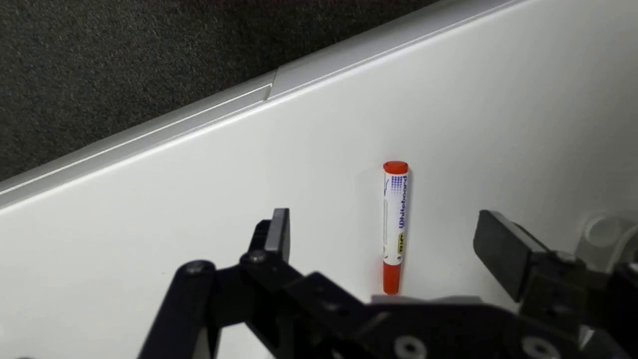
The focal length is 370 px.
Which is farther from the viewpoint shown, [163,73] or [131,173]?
[163,73]

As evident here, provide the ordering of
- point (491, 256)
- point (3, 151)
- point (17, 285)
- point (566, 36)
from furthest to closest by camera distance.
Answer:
point (3, 151)
point (17, 285)
point (566, 36)
point (491, 256)

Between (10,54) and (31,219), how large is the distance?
1.099m

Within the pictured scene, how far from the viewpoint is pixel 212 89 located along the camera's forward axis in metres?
1.128

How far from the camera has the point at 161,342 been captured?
0.083 meters

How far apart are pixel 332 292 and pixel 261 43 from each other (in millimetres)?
1106

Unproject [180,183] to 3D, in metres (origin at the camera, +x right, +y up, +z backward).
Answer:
(-0.119, -0.002, -0.308)

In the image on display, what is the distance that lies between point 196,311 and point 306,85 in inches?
9.12

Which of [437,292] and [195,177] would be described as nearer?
[195,177]

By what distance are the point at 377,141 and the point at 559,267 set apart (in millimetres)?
205

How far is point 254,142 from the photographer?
30.0 centimetres

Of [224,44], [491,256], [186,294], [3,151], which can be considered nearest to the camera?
[186,294]

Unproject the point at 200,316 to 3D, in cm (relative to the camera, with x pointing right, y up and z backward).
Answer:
(-3.0, -3.3, -9.0)

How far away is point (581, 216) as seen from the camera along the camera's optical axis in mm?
354

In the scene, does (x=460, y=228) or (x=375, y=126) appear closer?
(x=375, y=126)

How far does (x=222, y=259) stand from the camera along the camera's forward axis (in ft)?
1.104

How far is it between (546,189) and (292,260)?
0.802ft

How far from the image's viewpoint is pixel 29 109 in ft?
3.725

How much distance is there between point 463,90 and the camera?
0.299 m

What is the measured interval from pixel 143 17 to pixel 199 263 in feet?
3.821

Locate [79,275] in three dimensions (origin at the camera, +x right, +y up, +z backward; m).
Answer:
(-0.219, -0.086, -0.331)

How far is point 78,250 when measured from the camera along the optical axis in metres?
0.323

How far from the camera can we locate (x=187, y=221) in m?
0.321
